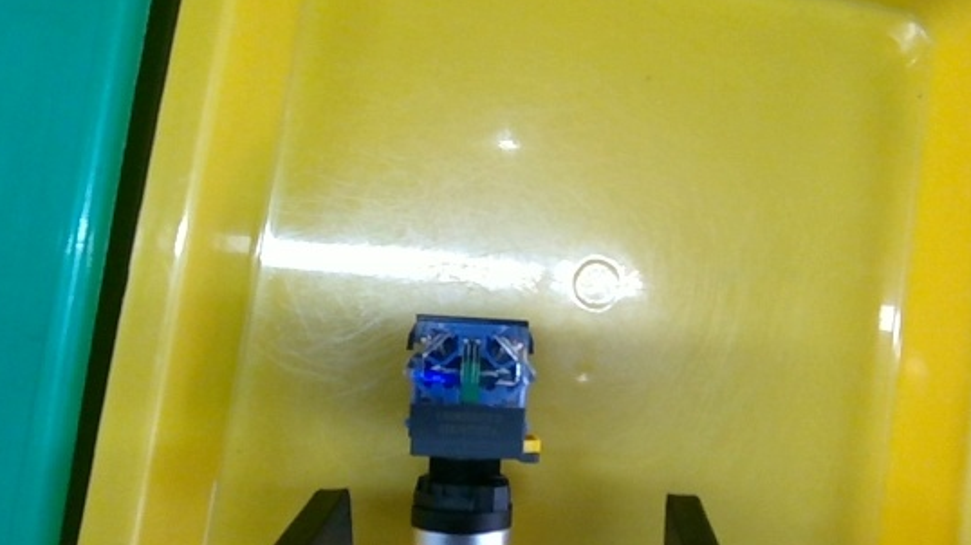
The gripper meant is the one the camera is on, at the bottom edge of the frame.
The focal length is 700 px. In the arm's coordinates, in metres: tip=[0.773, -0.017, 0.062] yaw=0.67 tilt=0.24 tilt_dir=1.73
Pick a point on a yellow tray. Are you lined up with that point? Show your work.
Yellow tray: pixel (688, 109)
Going straight down, the gripper lands at: (504, 492)
Error right in the picture ≈ 0.065 m
Error up in the picture ≈ 0.119 m
Picture right, in the arm's axes = (cos(yaw), sin(yaw)) = (cos(0.67), sin(0.67)) = (0.784, 0.621)
Picture up, in the arm's axes = (-sin(yaw), cos(yaw)) = (-0.621, 0.784)
Move = error right × picture right + error up × picture up = 0.065 × (0.784, 0.621) + 0.119 × (-0.621, 0.784) = (-0.023, 0.134) m
Target = tip + move = (0.773, -0.017) + (-0.023, 0.134) = (0.750, 0.117) m
Distance to move = √((-0.023)² + 0.134²) = 0.136 m
Lined up (within 0.02 m)? 0.136 ≥ 0.02, so no
